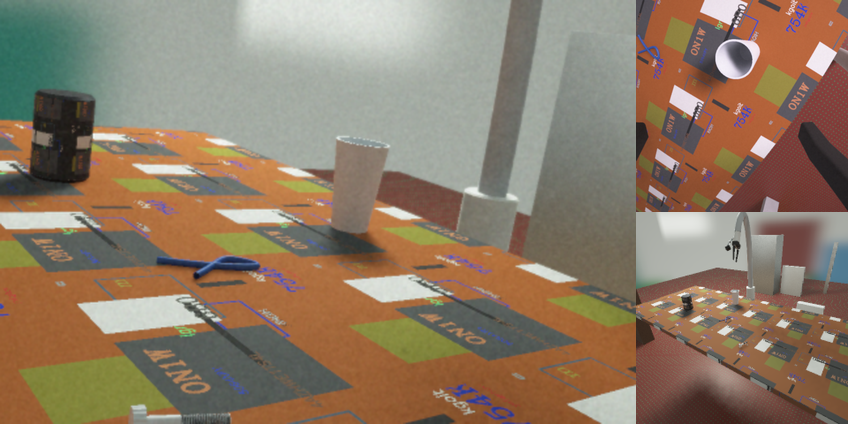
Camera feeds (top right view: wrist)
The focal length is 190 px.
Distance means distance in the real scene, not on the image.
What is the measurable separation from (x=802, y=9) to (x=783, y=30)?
0.061 metres

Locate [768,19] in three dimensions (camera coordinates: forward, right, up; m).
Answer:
(0.366, 0.057, 0.178)

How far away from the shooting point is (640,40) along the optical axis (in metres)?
0.455

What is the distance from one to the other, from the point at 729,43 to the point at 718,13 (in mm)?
124

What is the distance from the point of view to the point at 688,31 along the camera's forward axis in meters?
0.419

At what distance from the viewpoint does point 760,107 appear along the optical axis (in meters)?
0.448

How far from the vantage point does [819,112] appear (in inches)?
50.36

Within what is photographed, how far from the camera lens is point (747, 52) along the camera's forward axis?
1.317ft

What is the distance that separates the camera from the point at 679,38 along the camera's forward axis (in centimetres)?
43.2

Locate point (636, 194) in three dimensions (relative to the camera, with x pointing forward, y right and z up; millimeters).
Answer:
(820, -544, -464)

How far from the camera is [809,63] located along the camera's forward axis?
37.9 cm

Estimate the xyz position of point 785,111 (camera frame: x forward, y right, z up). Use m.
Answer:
(0.436, 0.099, -0.012)

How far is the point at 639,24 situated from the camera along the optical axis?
44.3 cm

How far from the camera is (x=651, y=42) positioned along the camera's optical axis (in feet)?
1.495

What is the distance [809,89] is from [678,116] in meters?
0.359

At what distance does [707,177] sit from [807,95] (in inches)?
16.03
